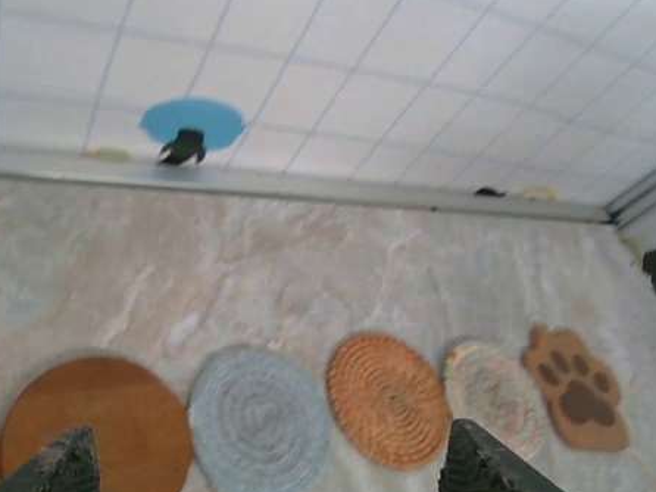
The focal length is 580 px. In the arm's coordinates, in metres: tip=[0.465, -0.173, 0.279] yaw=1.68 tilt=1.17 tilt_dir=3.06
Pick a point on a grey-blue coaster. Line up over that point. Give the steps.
Grey-blue coaster: pixel (264, 422)
Where the gripper would land: below the picture
Offset right in the picture ≈ 0.113 m
Offset up in the picture ≈ 0.114 m
Picture right, in the arm's axes = (cos(yaw), sin(yaw)) = (cos(1.68), sin(1.68)) = (-0.109, 0.994)
Picture up, in the arm's axes = (-sin(yaw), cos(yaw)) = (-0.994, -0.109)
Move = offset right * picture right + offset up * picture up = 0.113 * (-0.109, 0.994) + 0.114 * (-0.994, -0.109) = (-0.126, 0.100) m
Goal = tip + move = (0.465, -0.173) + (-0.126, 0.100) = (0.339, -0.073) m
Distance to move = sqrt((-0.126)^2 + 0.100^2) = 0.161 m
Already lined up (within 0.02 m)? 0.161 >= 0.02, so no
